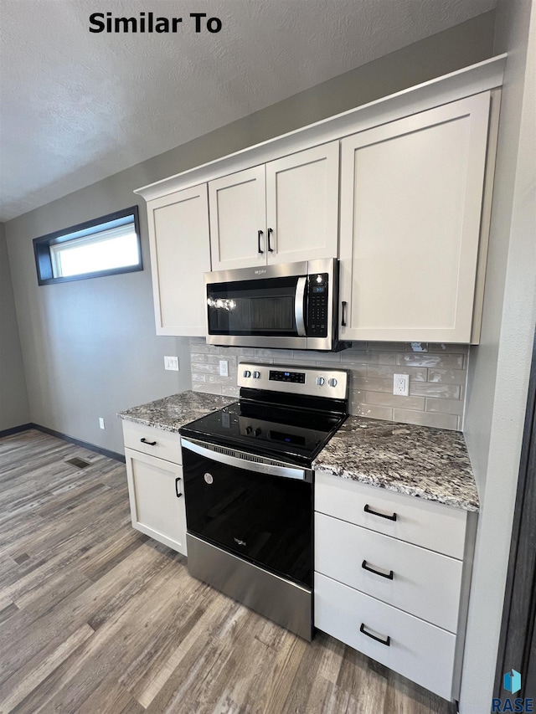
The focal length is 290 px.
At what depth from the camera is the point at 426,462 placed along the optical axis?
3.66 feet

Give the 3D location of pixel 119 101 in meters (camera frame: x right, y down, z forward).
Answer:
(-0.83, -1.43, 1.63)

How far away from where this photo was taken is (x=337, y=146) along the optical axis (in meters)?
1.24

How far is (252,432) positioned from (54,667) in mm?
1301

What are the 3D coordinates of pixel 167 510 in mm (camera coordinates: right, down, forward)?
(-594, 909, 1729)

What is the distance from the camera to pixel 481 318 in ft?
3.53

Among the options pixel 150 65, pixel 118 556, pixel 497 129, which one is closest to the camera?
pixel 497 129

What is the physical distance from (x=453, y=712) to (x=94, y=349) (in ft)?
11.2

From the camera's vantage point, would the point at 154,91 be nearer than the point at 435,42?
No

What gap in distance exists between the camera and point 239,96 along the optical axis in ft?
5.34

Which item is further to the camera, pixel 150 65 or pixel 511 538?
pixel 150 65

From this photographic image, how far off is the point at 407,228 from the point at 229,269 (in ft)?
2.90

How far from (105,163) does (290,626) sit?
324cm

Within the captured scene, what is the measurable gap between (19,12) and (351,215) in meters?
1.52

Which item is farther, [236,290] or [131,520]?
[131,520]

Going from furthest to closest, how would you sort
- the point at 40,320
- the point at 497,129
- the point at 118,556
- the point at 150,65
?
1. the point at 40,320
2. the point at 118,556
3. the point at 150,65
4. the point at 497,129

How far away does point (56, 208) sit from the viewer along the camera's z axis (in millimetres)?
2977

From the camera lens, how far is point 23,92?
5.09 ft

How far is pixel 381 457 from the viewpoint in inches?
45.4

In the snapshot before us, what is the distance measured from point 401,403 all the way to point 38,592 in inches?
88.0

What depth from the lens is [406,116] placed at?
3.62 feet

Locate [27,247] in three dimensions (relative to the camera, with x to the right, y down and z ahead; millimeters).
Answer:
(-2785, -1269, 3373)

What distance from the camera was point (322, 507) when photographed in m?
1.18
